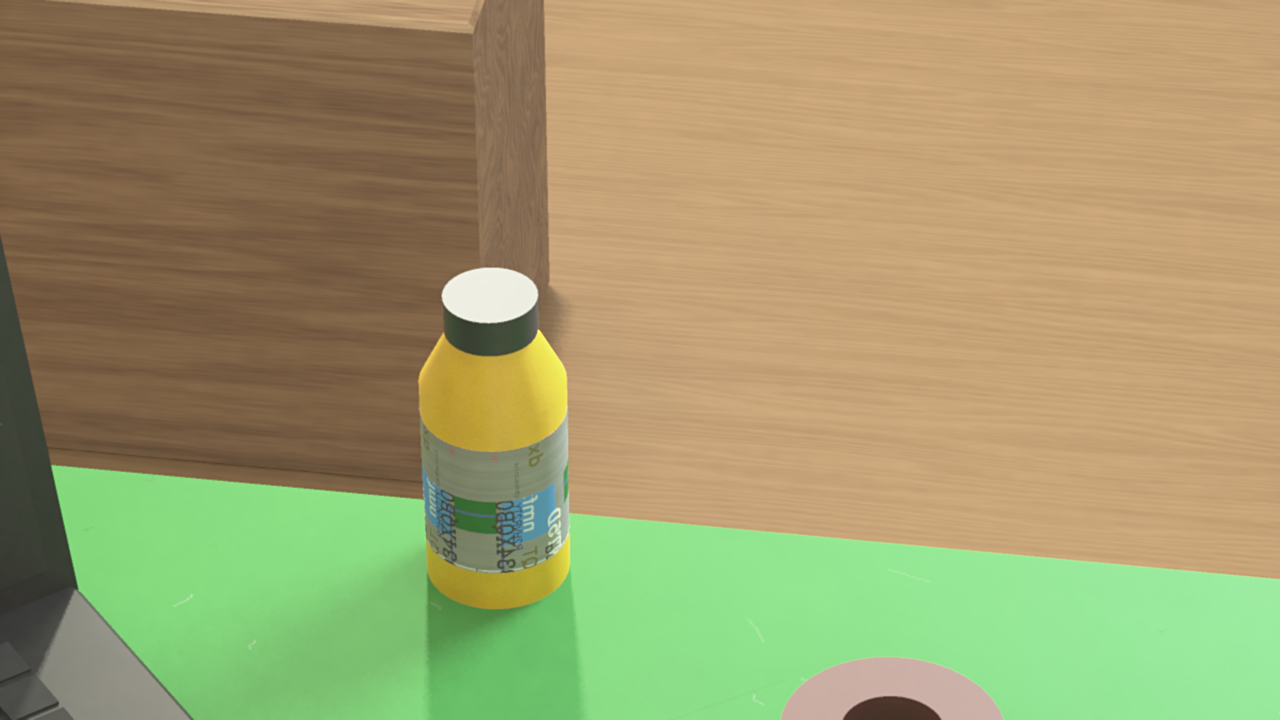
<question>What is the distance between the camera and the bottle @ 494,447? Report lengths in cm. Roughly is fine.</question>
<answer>124</answer>
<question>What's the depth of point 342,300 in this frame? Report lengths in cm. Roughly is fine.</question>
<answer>271</answer>
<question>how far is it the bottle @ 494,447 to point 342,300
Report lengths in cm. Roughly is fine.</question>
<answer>148</answer>
